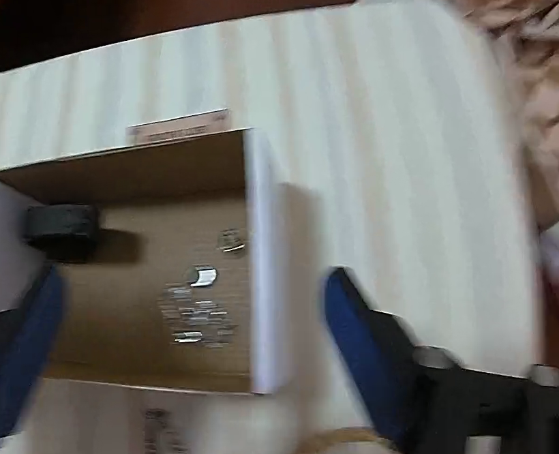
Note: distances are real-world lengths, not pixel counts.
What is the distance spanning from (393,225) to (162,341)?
15.3 centimetres

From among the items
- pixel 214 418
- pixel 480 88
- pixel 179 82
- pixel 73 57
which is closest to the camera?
pixel 214 418

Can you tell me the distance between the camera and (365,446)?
212 millimetres

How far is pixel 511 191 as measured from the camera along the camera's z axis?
0.764ft

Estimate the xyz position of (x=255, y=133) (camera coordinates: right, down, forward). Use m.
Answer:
(-0.011, -0.043, 0.190)

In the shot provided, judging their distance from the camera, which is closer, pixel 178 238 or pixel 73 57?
pixel 178 238

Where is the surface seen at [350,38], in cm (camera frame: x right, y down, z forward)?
(5.5, -13.1, 27.6)

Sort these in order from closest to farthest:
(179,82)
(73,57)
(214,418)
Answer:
1. (214,418)
2. (179,82)
3. (73,57)

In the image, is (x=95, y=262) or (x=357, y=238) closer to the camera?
(x=357, y=238)

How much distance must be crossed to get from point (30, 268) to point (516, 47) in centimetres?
65.8

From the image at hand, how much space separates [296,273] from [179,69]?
175mm

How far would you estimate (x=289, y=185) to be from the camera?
25.8cm

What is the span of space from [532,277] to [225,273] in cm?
18.8

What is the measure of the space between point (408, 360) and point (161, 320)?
0.191 m

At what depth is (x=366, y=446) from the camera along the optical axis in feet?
0.695

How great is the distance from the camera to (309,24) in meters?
0.285

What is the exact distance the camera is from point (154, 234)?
0.860 feet

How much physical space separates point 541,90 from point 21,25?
1.334 meters

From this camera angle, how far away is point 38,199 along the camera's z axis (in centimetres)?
25.3

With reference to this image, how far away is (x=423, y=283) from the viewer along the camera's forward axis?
0.756ft

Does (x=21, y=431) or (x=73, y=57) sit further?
(x=73, y=57)

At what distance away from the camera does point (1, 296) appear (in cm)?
22.3

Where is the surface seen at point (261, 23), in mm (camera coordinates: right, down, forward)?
(-9, -153, 293)
